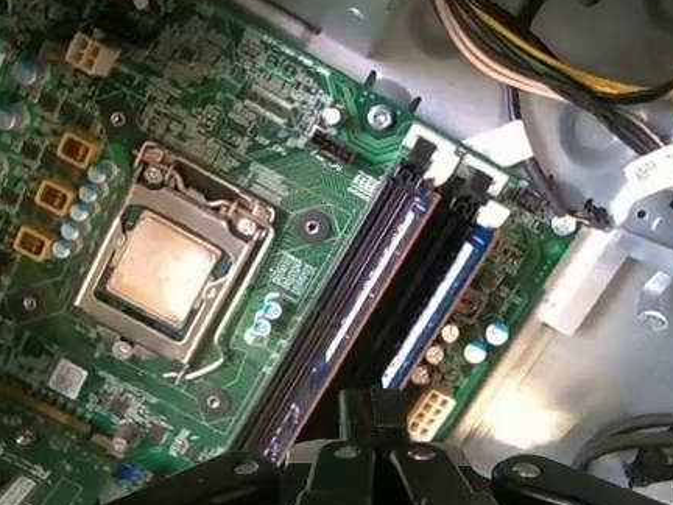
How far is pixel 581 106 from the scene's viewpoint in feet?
0.659

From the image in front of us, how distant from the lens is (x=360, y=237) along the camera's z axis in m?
0.207

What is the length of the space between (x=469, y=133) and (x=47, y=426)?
18.0cm

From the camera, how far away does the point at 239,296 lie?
215 mm

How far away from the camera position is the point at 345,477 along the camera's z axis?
0.357ft

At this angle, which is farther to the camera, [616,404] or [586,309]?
[616,404]

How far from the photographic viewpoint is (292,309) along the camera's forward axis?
22.0cm

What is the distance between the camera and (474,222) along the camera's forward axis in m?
0.196

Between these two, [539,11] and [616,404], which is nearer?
[539,11]

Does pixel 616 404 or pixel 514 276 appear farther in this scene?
pixel 616 404

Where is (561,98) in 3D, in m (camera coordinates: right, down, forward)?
(0.076, -0.052, 0.207)

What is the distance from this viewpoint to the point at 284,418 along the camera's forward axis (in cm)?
21.7

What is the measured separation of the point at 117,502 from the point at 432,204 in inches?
4.40

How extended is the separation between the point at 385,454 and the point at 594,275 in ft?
0.424

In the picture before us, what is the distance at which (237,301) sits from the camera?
216 mm

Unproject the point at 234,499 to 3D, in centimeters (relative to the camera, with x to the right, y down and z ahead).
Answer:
(-1.7, 4.2, 10.4)

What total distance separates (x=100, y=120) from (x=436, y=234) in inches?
4.67
